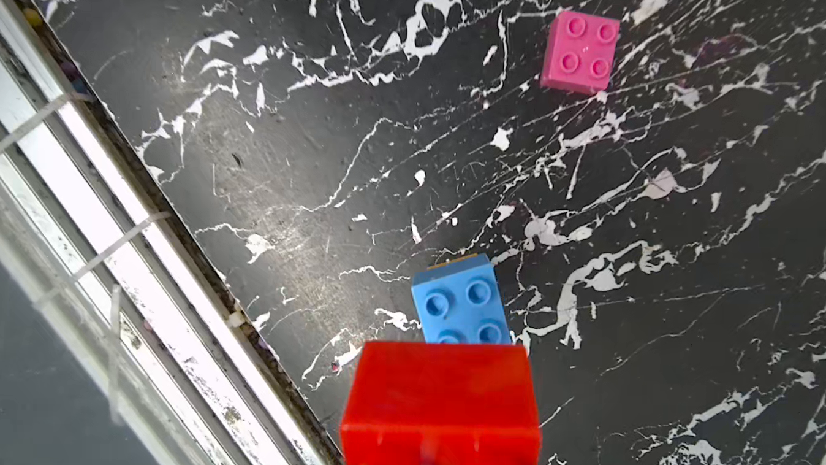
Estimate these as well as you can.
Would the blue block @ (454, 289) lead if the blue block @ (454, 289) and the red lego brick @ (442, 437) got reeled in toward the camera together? no
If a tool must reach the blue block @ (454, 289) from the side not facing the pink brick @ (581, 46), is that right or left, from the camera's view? left
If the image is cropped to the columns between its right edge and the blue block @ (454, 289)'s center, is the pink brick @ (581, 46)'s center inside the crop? yes
